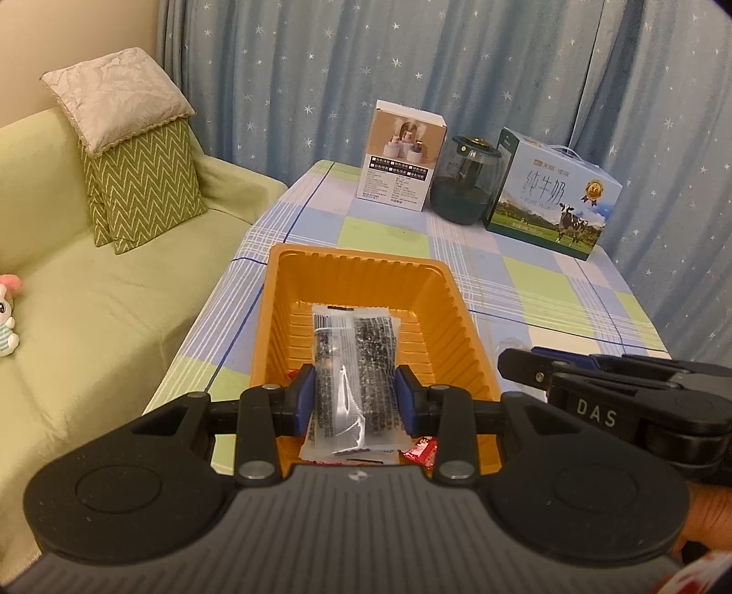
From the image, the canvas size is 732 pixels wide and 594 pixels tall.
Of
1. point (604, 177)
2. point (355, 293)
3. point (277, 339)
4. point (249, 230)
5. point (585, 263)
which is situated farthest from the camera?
point (585, 263)

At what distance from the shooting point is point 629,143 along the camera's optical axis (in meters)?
0.616

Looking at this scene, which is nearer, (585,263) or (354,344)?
(354,344)

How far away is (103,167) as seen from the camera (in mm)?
756

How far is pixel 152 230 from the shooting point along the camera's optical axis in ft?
3.115

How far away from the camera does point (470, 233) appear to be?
0.634 metres

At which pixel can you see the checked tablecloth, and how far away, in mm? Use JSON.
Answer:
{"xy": [571, 293], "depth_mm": 547}

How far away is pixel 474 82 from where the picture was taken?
0.748 meters

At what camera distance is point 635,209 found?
69.9cm

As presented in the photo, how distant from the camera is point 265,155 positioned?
1.178 meters

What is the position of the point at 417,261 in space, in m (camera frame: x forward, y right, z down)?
(0.410, 0.071, -0.033)

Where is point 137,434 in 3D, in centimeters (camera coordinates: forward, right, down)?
(6.9, -5.6, 3.7)

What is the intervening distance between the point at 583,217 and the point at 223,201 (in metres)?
1.113

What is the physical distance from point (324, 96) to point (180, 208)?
23.37 inches

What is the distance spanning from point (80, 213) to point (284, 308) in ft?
3.316

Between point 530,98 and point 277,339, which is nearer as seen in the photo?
point 277,339

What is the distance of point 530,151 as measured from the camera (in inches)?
21.69

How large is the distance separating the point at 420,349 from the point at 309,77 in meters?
0.911

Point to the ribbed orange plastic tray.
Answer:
(283, 293)
